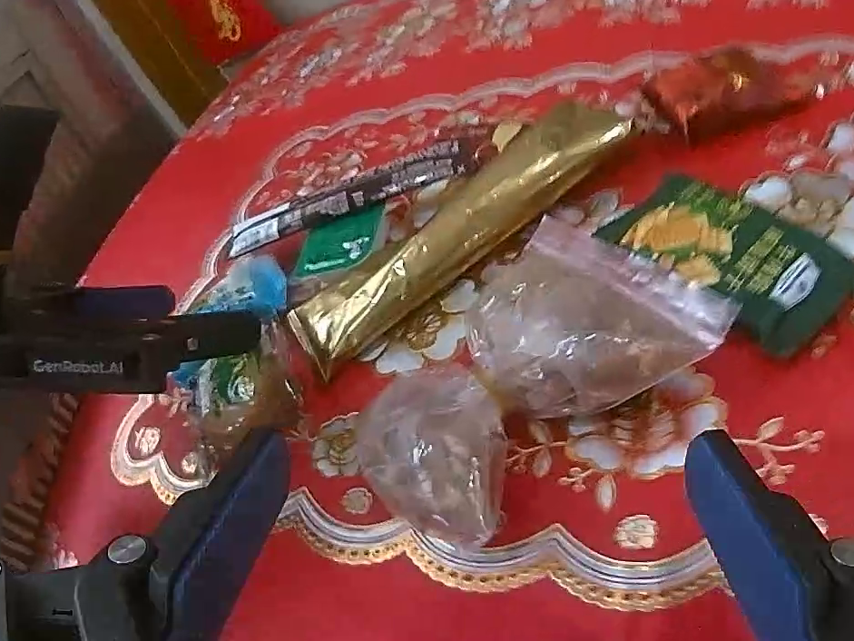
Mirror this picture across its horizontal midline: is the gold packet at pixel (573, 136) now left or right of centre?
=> right
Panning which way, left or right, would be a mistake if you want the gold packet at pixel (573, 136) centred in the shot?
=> left
